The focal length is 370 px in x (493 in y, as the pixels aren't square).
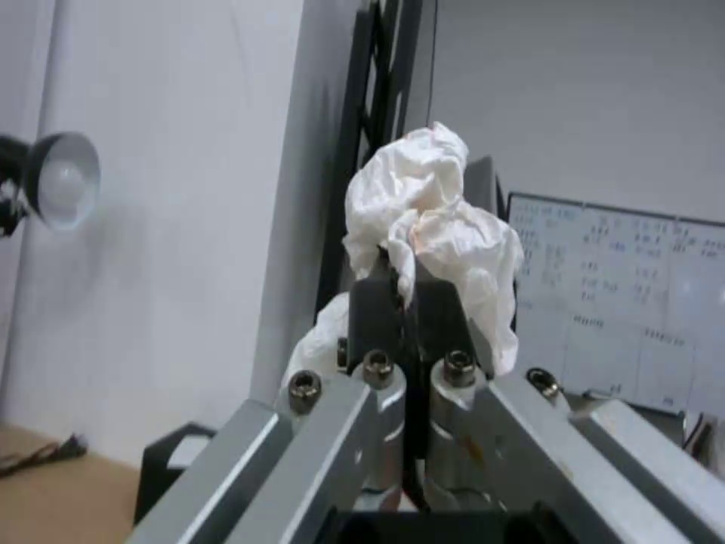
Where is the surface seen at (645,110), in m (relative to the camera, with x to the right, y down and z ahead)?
(1.963, -0.850, 2.583)

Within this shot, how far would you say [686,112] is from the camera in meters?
2.527

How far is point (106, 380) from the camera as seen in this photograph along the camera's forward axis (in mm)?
729

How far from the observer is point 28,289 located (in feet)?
2.488

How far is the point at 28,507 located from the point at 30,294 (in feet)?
1.177

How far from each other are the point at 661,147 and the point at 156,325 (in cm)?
314.8

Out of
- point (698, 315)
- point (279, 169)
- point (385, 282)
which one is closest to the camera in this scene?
point (385, 282)

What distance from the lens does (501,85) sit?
2.696 m

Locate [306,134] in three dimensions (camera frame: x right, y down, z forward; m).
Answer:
(-0.123, -0.214, 0.770)

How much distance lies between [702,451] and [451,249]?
2.262 meters

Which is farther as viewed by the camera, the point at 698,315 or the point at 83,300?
the point at 698,315

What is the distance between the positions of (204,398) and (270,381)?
0.433 ft

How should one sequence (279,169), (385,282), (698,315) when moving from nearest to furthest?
(385,282), (279,169), (698,315)

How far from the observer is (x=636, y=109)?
259.8cm

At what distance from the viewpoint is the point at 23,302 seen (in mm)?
759

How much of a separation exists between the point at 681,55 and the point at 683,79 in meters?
0.130

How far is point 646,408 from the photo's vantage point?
8.060 feet

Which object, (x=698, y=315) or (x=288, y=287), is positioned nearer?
(x=288, y=287)

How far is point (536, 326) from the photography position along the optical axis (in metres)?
2.590

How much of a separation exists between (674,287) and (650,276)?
15.3 cm

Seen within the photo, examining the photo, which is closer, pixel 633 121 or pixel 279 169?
pixel 279 169

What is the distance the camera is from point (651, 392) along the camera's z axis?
2.485 meters

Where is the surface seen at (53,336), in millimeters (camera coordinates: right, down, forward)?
(-637, 99, 749)
